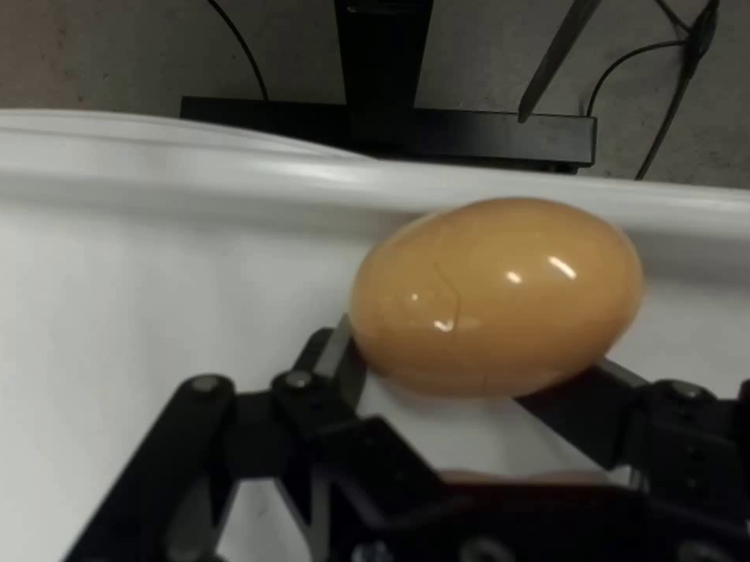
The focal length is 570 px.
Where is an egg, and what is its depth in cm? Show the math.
Location: (497, 300)
Opposite edges: (350, 298), (641, 298)
Apparent span = 641 − 350 = 291 px
True span ≈ 6.5 cm
Depth = focal length × true span ÷ apparent span = 570 × 6.5 ÷ 291 = 12.7 cm
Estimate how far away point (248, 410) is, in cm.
11.9
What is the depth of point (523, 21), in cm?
96.0
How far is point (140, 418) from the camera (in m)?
0.189
